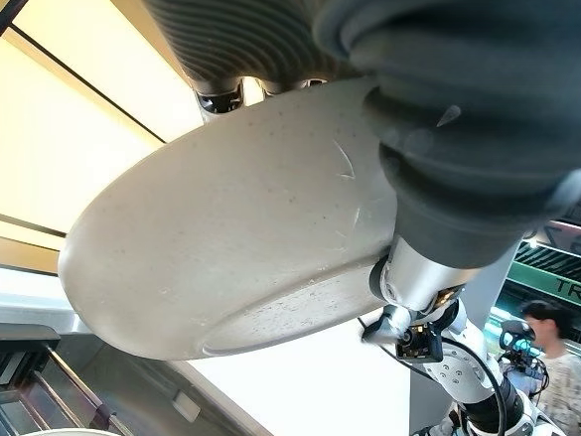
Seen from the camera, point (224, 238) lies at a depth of 9 cm.
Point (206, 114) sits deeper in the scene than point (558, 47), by 9 cm.
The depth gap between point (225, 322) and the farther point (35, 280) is 30 cm.
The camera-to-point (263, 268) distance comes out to 9 cm.
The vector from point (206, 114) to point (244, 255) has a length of 6 cm.
